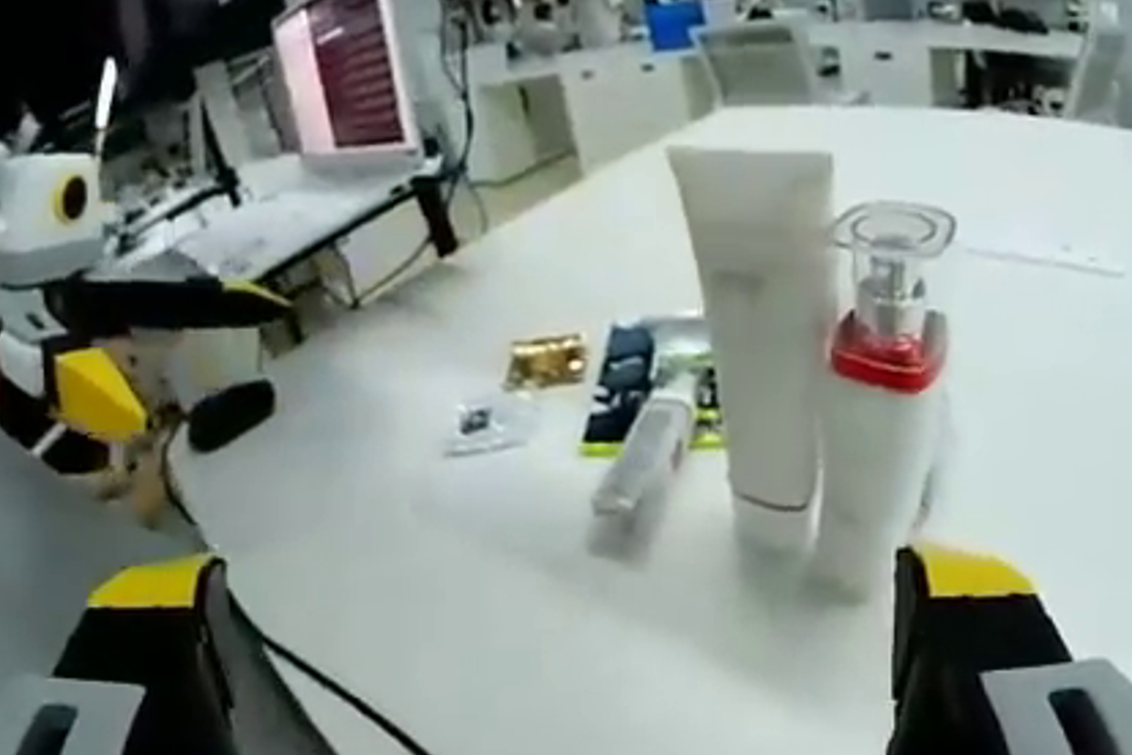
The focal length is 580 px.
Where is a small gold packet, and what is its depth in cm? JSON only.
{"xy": [548, 359], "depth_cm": 45.8}
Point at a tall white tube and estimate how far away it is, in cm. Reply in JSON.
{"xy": [753, 206], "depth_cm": 18.4}
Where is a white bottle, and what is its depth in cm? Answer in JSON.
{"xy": [881, 400], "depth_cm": 16.5}
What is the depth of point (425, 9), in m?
4.31
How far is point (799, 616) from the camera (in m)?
0.21
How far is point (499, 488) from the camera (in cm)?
34.3
